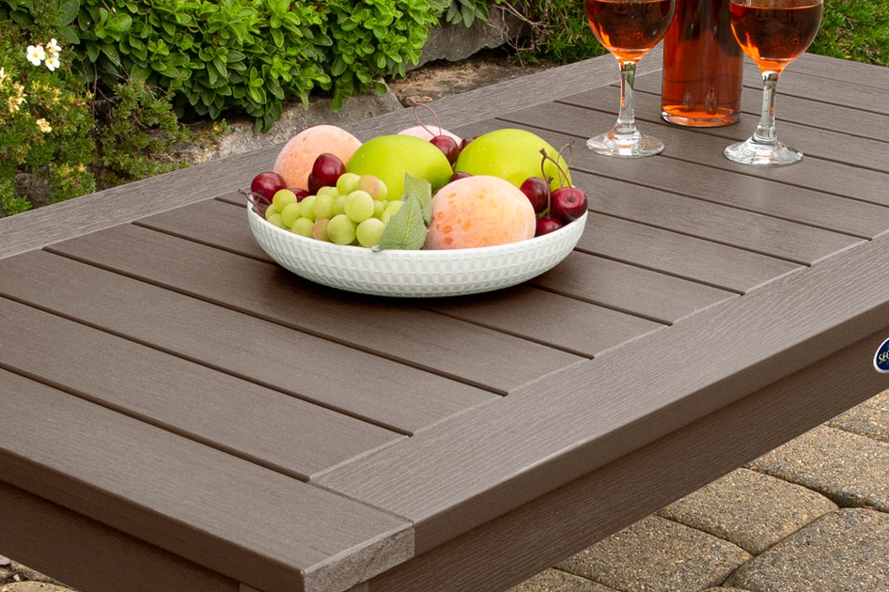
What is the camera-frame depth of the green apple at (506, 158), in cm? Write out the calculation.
Edge pixels: (455, 161), (573, 180)
Physical size across the line of sight ~ 13.7 cm
Apparent size = sqrt((573 - 455)**2 + (180 - 161)**2) = 120 px
Focal length ~ 1810 px
Depth = focal length * physical size / apparent size = 1810 * 13.7 / 120 = 206.6 cm
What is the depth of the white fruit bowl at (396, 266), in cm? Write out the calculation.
Edge pixels: (248, 226), (585, 230)
Physical size across the line of sight ~ 36.6 cm
Apparent size = sqrt((585 - 248)**2 + (230 - 226)**2) = 337 px
Depth = focal length * physical size / apparent size = 1810 * 36.6 / 337 = 196.6 cm
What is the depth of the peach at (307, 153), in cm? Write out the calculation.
Edge pixels: (283, 185), (353, 135)
Physical size across the line of sight ~ 10.2 cm
Apparent size = sqrt((353 - 283)**2 + (185 - 135)**2) = 86 px
Depth = focal length * physical size / apparent size = 1810 * 10.2 / 86 = 214.7 cm
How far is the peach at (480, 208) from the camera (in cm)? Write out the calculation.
Edge pixels: (430, 221), (536, 216)
Physical size across the line of sight ~ 11.5 cm
Apparent size = sqrt((536 - 430)**2 + (221 - 216)**2) = 106 px
Depth = focal length * physical size / apparent size = 1810 * 11.5 / 106 = 196.4 cm
